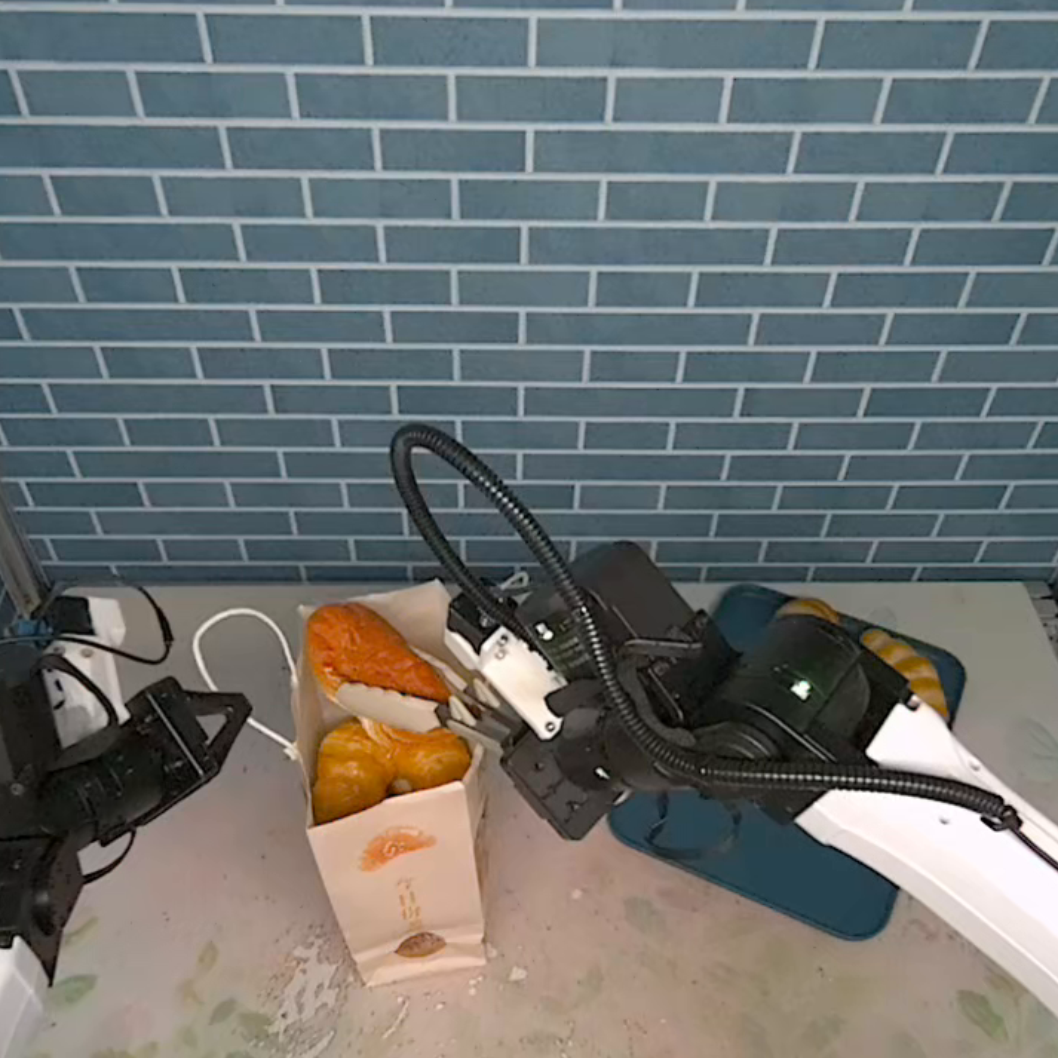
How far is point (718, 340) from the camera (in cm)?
104.8
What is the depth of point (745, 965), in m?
0.953
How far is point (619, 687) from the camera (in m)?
0.495
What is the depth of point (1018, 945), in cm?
45.9
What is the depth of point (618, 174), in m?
0.919
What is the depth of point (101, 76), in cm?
86.4
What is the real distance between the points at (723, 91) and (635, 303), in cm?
19.3
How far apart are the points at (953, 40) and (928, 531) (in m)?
0.526
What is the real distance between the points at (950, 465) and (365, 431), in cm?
61.9
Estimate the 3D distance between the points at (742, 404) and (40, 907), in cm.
82.6
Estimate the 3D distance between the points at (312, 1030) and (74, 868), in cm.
38.9
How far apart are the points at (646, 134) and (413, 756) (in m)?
0.546
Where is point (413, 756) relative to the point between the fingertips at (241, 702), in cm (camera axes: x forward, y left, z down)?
13.8, -10.7, 4.6
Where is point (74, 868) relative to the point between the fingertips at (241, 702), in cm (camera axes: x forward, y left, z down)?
-17.7, 4.4, 8.6
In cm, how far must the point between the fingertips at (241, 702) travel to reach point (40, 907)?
24.6
